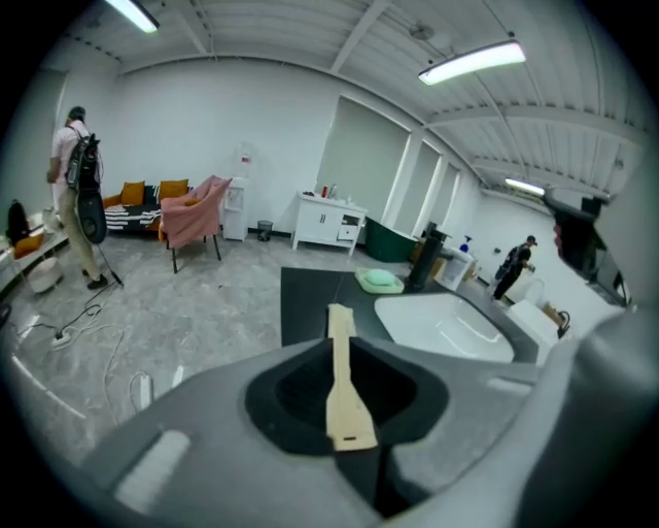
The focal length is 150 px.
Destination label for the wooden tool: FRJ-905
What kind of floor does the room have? A grey, marble-look floor
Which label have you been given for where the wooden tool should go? FRJ-905
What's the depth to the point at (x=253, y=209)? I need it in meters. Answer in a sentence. I'd estimate 2.11 metres.
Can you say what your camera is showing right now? A flat, light wooden tool is in front of me near a white sink on a dark counter, in a white-walled room with two people further back.
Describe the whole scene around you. I'm in a bright room with white walls, a ribbed white ceiling and long ceiling lights. A pale wooden tool and a white sink in a dark countertop are close to me, with a green item in a dish beside the sink. Further back are a pink-covered chair, a sofa with orange cushions, a white cabinet, and two people wearing packs on their backs.
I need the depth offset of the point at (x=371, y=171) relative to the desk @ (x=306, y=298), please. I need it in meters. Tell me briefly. Close to 2.19 metres.
